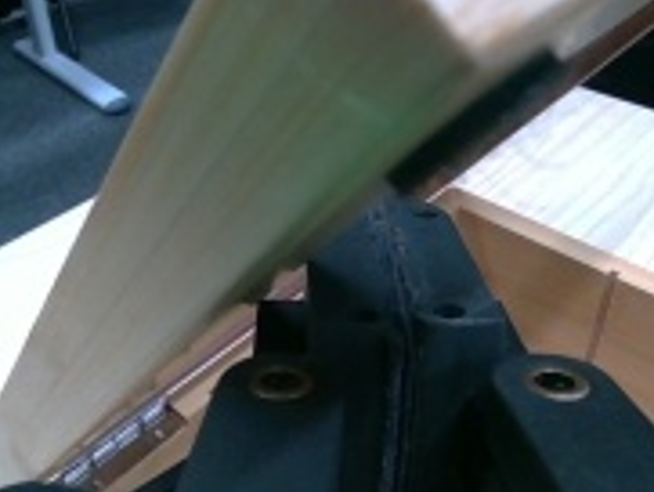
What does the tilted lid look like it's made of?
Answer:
It looks like it's made of light-coloured wood.
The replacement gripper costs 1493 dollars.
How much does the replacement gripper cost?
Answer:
1493 dollars
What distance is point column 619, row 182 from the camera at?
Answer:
475 mm
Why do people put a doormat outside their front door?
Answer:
So that people can wipe dirt and water off their shoes before going in.
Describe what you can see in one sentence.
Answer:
A black gripper is in front of an open wooden box with its lid tilted up, on a pale table above a dark carpeted floor.
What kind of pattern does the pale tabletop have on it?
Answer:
Streaky wood grain
